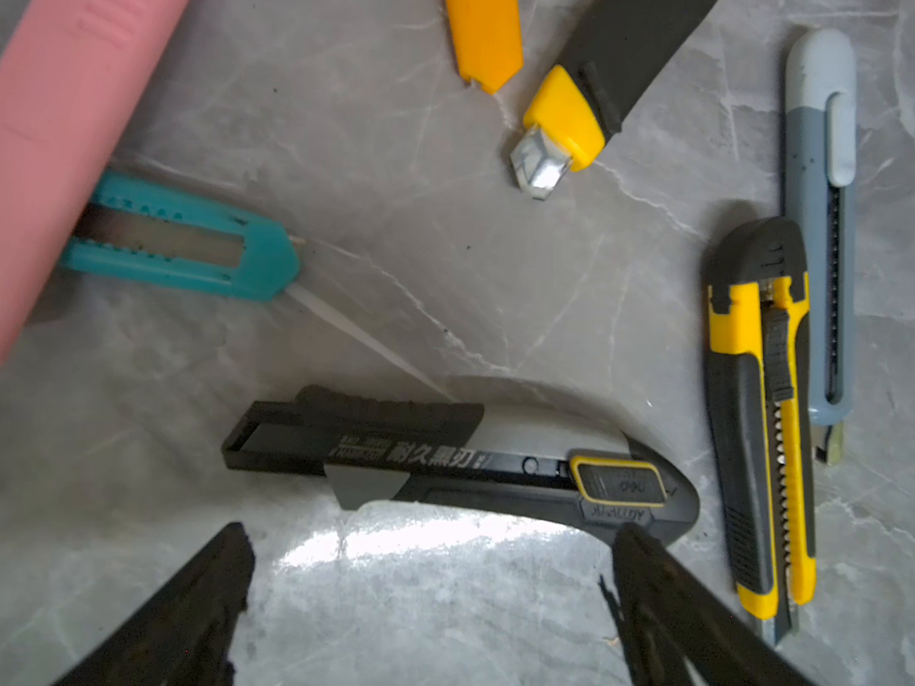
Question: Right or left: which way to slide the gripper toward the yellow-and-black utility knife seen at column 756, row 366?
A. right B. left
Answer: A

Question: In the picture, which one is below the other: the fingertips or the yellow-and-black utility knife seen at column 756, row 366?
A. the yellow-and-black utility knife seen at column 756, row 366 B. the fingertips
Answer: B

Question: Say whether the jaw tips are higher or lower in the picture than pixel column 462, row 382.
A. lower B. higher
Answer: A

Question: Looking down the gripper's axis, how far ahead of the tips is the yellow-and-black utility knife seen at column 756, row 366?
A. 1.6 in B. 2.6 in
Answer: B

